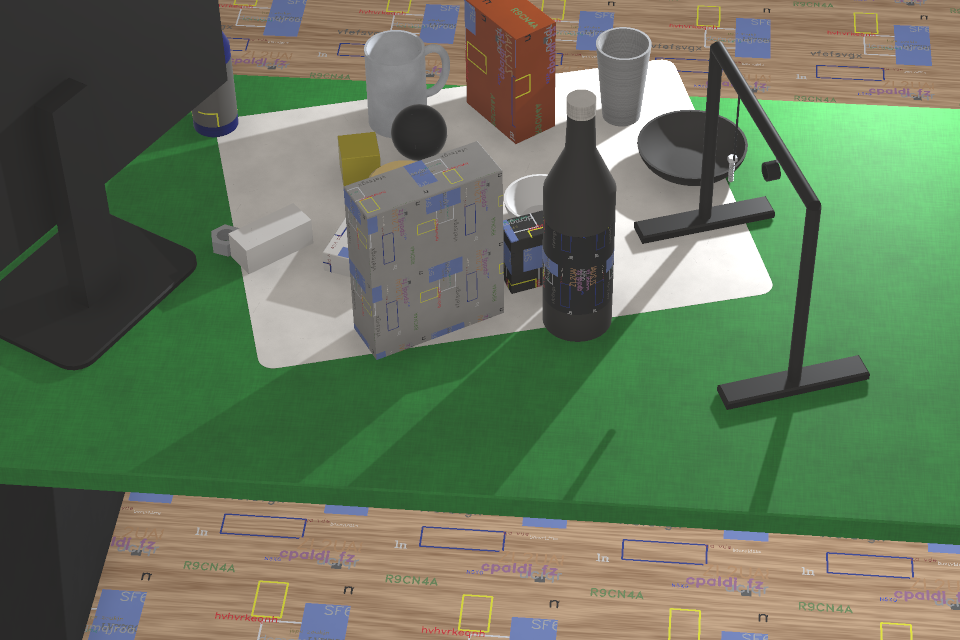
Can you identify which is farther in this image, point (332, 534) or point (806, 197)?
point (332, 534)

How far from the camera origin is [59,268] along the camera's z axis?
8.045 ft

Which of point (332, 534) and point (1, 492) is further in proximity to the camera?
point (332, 534)

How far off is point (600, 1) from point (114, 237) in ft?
6.037

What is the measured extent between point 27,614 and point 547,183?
38.01 inches

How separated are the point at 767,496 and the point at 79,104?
80.9cm

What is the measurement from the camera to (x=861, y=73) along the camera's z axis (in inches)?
155.90

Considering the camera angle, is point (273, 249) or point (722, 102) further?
point (722, 102)

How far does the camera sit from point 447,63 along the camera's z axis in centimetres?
263.1

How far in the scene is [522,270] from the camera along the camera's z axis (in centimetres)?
240.5

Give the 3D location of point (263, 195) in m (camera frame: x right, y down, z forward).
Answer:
(-0.253, -0.145, 2.554)

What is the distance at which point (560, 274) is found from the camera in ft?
7.568

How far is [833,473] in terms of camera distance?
2.221 m

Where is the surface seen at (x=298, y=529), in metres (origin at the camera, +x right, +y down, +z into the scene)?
(-0.264, 0.305, 3.183)

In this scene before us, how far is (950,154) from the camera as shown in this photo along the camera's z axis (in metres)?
2.590

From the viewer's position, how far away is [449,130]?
2.638 metres

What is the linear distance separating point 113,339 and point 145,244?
155 millimetres

